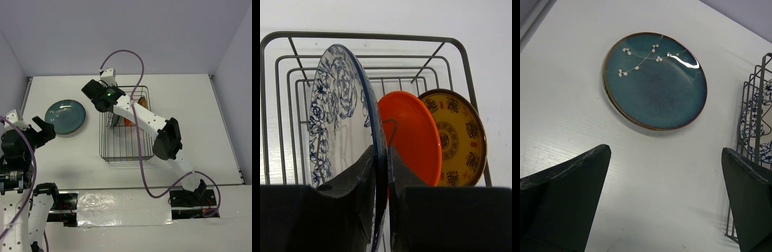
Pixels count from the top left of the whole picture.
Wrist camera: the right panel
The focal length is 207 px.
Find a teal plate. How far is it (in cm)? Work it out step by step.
Position in the image: (656, 80)
Edge pixels: (616, 43), (693, 120)
Size in the image = √((693 - 616)² + (120 - 43)²) = 109 px
Real size ≈ 21.6 cm
Depth = focal length · real size / size in the image = 207 · 21.6 / 109 = 41.0 cm
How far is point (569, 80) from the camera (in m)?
0.38
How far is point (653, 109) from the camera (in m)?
0.41
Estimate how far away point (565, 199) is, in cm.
9.2
